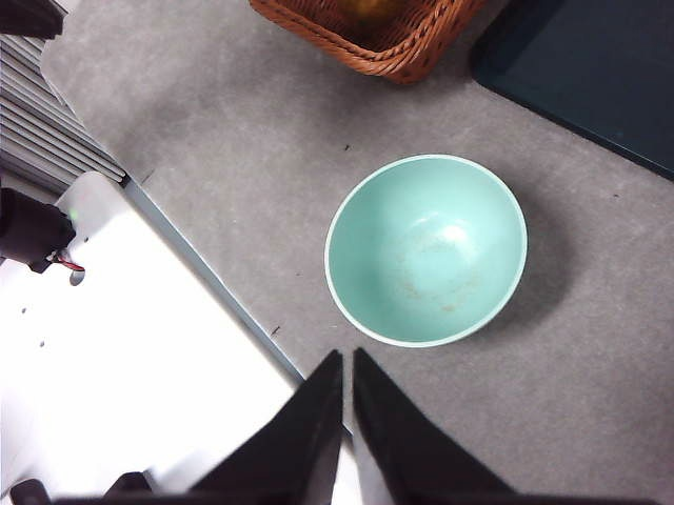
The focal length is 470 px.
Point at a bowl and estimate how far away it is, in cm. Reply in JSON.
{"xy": [427, 241], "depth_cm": 33.4}
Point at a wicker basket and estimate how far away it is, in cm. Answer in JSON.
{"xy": [403, 52], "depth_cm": 32.0}
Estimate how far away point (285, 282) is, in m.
0.369
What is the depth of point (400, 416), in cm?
8.6
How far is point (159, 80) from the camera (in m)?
0.506
